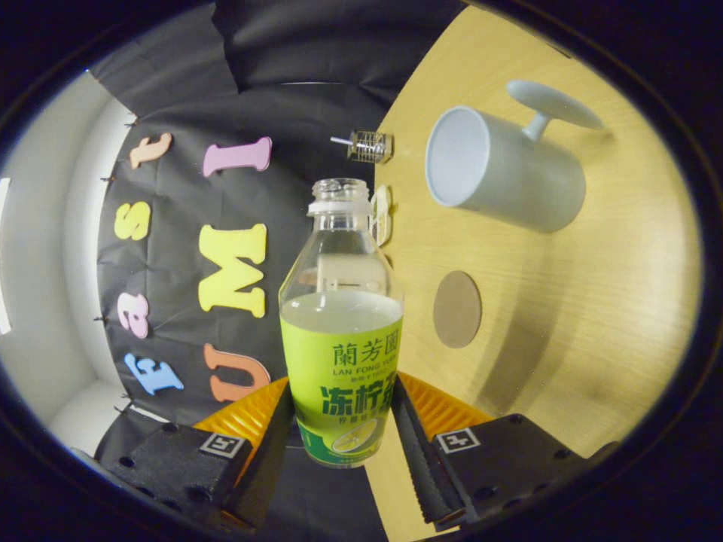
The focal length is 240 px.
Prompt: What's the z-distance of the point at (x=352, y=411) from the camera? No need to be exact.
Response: 4 in

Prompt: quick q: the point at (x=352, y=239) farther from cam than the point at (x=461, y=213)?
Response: no

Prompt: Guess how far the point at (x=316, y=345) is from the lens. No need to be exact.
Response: 4 in

